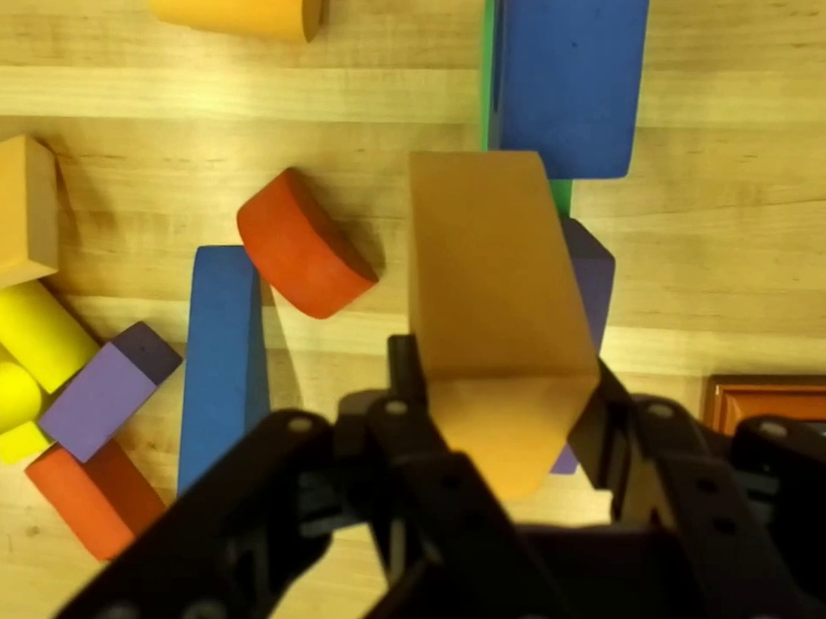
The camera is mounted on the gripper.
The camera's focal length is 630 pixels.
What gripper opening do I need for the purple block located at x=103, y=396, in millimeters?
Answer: 37 mm, roughly.
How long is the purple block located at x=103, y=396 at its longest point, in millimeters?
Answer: Probably 84 mm.
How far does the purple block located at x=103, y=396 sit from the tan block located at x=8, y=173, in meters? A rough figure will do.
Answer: My estimate is 0.13 m.
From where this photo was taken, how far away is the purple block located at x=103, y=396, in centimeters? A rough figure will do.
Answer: Its depth is about 36 cm.
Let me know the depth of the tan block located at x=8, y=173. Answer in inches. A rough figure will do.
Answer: It's 13 in away.
